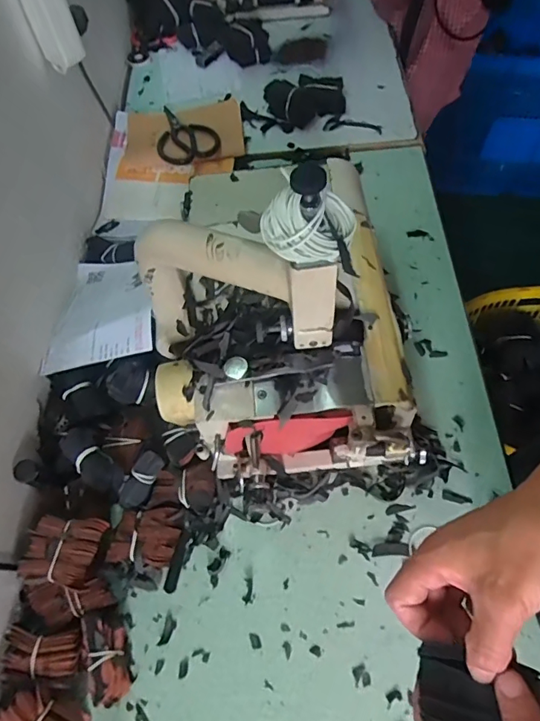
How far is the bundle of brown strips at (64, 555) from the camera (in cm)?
51.9
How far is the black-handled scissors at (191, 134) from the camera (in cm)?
84.4
